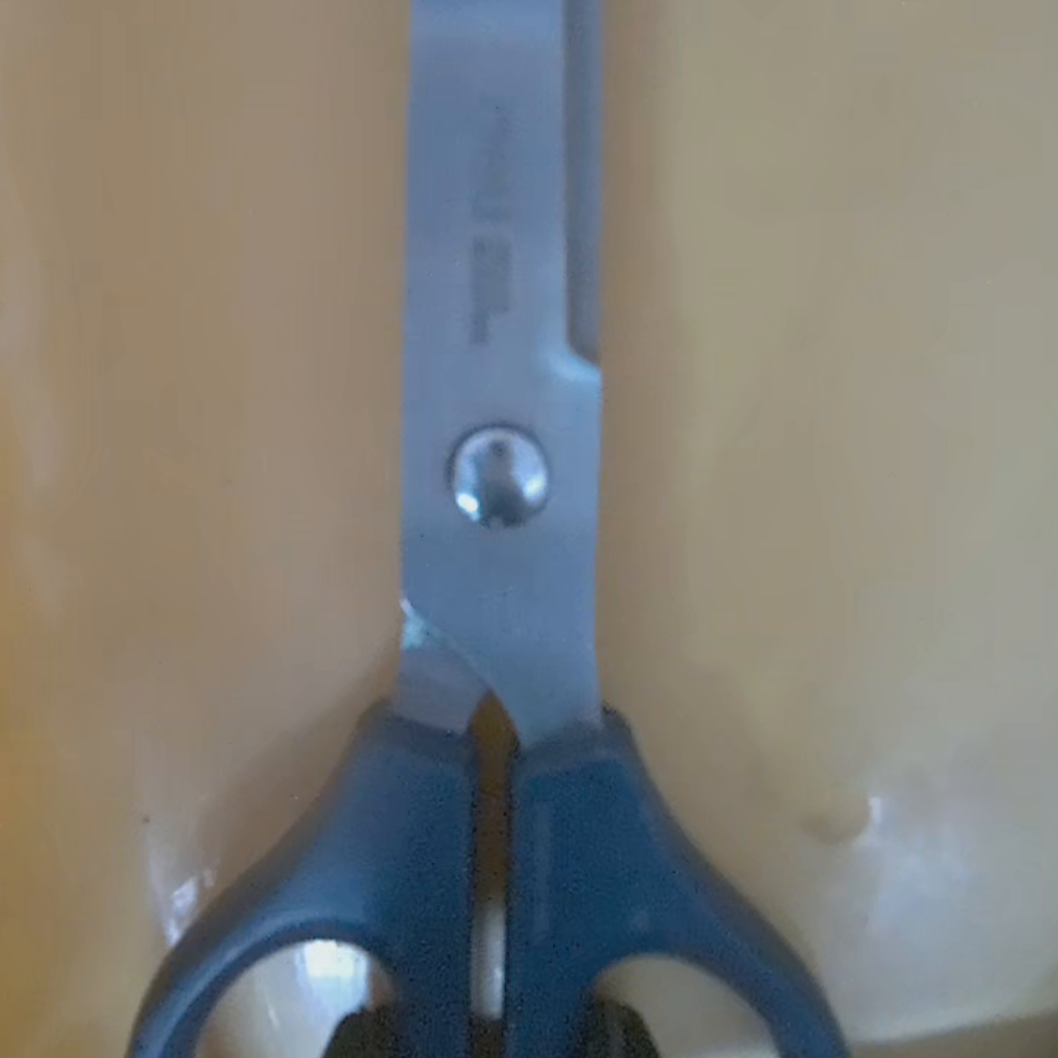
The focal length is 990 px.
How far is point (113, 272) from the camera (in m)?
0.085
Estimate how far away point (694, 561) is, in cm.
8.9
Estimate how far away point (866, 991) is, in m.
0.101
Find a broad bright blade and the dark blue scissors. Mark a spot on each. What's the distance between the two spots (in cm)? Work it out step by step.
Broad bright blade: at (501, 371), depth ≈ 7.7 cm
Dark blue scissors: at (364, 879), depth ≈ 8.6 cm
Difference across the image ≈ 4.2 cm
Depth difference = 8.6 − 7.7 = 0.9 cm
Total distance = √(difference across the image² + depth difference²) = √(4.2² + 0.9²) = 4.3 cm
